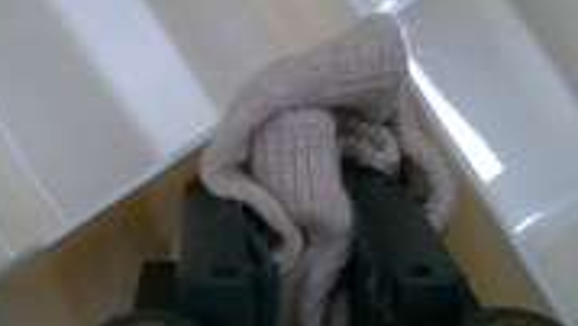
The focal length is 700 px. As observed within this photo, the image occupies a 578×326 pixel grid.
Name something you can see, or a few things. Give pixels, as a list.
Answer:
- cream knitted cloth (305, 153)

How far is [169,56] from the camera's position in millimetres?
139

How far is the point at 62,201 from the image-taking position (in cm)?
13.5

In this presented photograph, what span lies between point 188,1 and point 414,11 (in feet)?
0.153

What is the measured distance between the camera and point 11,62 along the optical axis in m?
0.134

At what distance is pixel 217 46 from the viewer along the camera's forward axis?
0.141 m

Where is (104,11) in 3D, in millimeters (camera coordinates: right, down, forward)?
(-37, -30, 138)

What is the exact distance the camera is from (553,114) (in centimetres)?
15.1

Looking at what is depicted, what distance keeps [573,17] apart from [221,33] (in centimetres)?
7.4

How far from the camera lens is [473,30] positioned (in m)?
0.150

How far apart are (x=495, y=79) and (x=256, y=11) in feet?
0.169

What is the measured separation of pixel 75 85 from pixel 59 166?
1.6 centimetres

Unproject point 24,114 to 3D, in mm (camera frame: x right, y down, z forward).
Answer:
(-52, -10, 134)

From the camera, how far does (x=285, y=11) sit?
13.0 centimetres

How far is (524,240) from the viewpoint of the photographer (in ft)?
0.487
